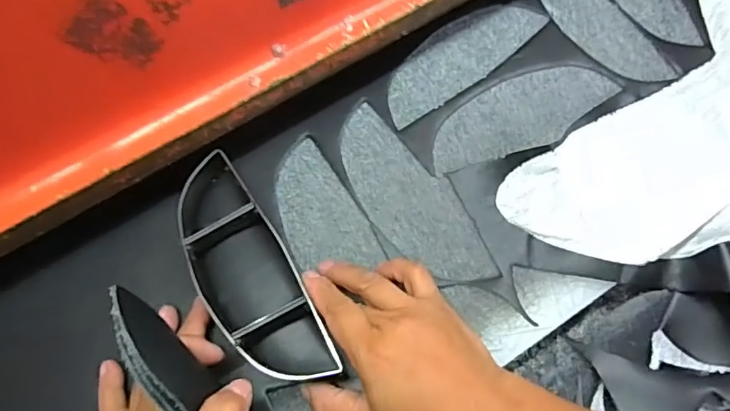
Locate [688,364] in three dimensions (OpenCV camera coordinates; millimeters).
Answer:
(233, 113, 375)

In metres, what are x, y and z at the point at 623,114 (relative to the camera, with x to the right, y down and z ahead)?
(0.215, -0.076, 0.428)

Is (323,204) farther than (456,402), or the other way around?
(323,204)

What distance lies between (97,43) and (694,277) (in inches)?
17.11

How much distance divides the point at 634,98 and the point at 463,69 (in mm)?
146

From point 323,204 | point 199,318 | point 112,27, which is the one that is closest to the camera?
point 112,27

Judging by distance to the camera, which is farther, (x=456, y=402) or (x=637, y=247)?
(x=637, y=247)

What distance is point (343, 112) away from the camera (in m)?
0.450

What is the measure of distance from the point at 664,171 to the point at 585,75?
104 millimetres

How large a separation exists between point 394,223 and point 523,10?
0.776ft

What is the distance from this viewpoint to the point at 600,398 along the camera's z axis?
15.10 inches

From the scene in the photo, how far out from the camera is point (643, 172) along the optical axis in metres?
0.410

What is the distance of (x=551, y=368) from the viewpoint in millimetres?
397

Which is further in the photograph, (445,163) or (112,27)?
(445,163)

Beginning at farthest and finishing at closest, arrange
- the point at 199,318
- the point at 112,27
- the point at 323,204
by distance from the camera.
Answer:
1. the point at 323,204
2. the point at 199,318
3. the point at 112,27

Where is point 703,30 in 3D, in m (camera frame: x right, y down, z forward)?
(0.304, -0.157, 0.453)

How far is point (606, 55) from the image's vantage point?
45.3 centimetres

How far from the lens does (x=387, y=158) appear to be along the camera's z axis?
0.433m

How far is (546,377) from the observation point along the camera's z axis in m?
0.395

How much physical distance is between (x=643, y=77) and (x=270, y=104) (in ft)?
1.030

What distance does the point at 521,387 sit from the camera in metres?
0.321

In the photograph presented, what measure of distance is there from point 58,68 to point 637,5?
0.460 meters

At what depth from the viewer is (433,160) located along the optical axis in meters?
0.429
